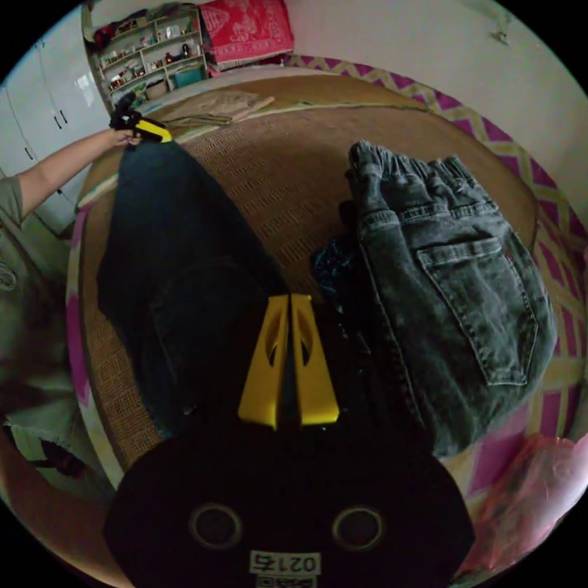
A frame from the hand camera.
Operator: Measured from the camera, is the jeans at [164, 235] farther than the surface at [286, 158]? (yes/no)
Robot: no
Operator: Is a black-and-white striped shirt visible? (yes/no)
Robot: no
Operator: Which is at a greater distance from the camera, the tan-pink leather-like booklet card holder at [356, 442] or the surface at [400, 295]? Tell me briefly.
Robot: I can't tell, because I don't see any tan-pink leather-like booklet card holder.
